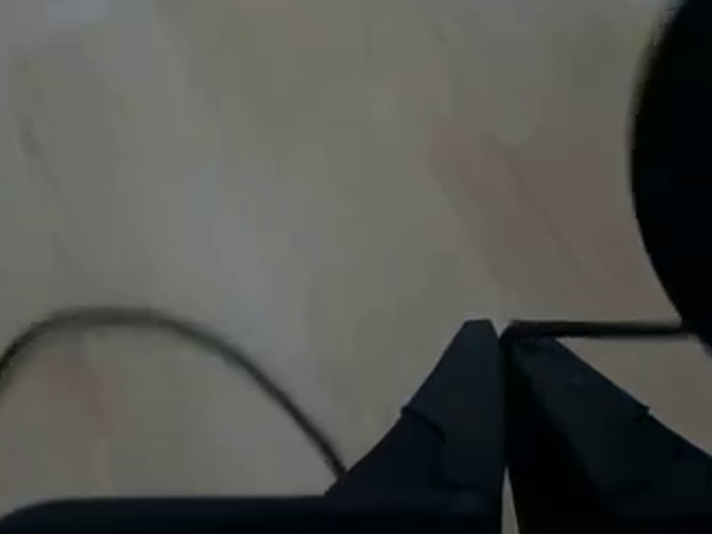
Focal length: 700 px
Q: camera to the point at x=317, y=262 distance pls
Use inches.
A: 6.3 in.
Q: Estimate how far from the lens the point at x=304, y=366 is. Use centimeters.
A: 15.1 cm.
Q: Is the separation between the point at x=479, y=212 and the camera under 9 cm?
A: No.
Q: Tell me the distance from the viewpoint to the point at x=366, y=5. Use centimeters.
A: 18.6 cm.
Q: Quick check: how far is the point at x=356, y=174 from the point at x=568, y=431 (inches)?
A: 4.2 in.
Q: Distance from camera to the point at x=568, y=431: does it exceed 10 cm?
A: No.
